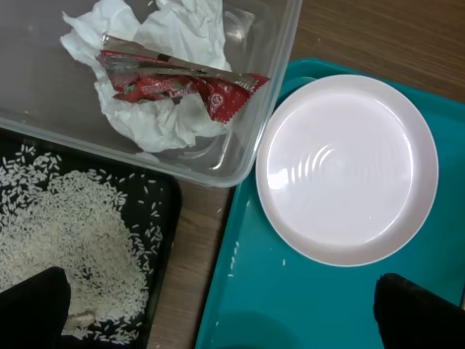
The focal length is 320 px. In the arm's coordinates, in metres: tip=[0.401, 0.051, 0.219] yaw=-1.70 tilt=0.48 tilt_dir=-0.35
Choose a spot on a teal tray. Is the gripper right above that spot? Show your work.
Teal tray: at (296, 305)
Spot straight below the gripper: (195, 209)
Error right in the image ≈ 0.104 m
Error up in the image ≈ -0.097 m
Image right, in the arm's axes = (cos(yaw), sin(yaw)) = (cos(-1.70), sin(-1.70)) = (-0.129, -0.992)
Image up, in the arm's axes = (-sin(yaw), cos(yaw)) = (0.992, -0.129)
Move = error right × image right + error up × image up = 0.104 × (-0.129, -0.992) + (-0.097) × (0.992, -0.129) = (-0.110, -0.091) m
New position = tip + move = (0.401, 0.051) + (-0.110, -0.091) = (0.291, -0.040) m
Distance to move = √((-0.110)² + (-0.091)²) = 0.143 m
Lined up (within 0.02 m)? 0.143 ≥ 0.02, so no
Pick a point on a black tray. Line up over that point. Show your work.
Black tray: at (0, 141)
Spot straight below the gripper: (195, 209)
Error right in the image ≈ -0.182 m
Error up in the image ≈ 0.062 m
Image right, in the arm's axes = (cos(yaw), sin(yaw)) = (cos(-1.70), sin(-1.70)) = (-0.129, -0.992)
Image up, in the arm's axes = (-sin(yaw), cos(yaw)) = (0.992, -0.129)
Move = error right × image right + error up × image up = -0.182 × (-0.129, -0.992) + 0.062 × (0.992, -0.129) = (0.085, 0.173) m
New position = tip + move = (0.401, 0.051) + (0.085, 0.173) = (0.486, 0.224) m
Distance to move = √(0.085² + 0.173²) = 0.193 m
Lined up before the move (within 0.02 m)? 0.193 ≥ 0.02, so no
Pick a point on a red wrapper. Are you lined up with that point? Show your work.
Red wrapper: at (151, 77)
Spot straight below the gripper: (195, 209)
Error right in the image ≈ -0.039 m
Error up in the image ≈ 0.111 m
Image right, in the arm's axes = (cos(yaw), sin(yaw)) = (cos(-1.70), sin(-1.70)) = (-0.129, -0.992)
Image up, in the arm's axes = (-sin(yaw), cos(yaw)) = (0.992, -0.129)
Move = error right × image right + error up × image up = -0.039 × (-0.129, -0.992) + 0.111 × (0.992, -0.129) = (0.115, 0.024) m
New position = tip + move = (0.401, 0.051) + (0.115, 0.024) = (0.516, 0.075) m
Distance to move = √(0.115² + 0.024²) = 0.117 m
Lined up (within 0.02 m)? 0.117 ≥ 0.02, so no
